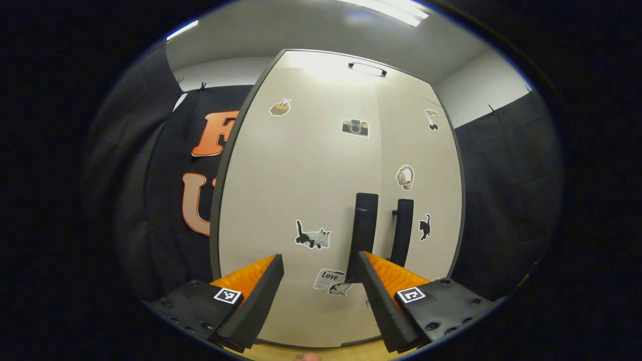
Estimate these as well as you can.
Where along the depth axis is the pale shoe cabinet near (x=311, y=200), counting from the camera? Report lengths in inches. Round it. 9
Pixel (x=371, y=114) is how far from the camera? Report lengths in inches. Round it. 11
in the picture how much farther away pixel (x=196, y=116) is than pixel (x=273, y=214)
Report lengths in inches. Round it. 16
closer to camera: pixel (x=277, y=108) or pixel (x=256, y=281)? pixel (x=256, y=281)
